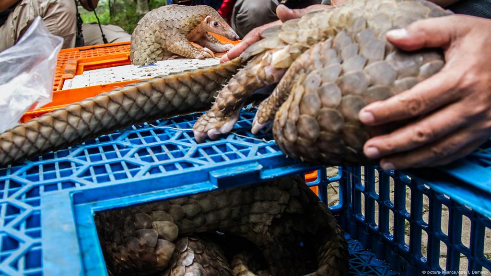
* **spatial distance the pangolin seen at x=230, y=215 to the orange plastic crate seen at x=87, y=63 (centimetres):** 56
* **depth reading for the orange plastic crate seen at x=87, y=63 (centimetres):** 127
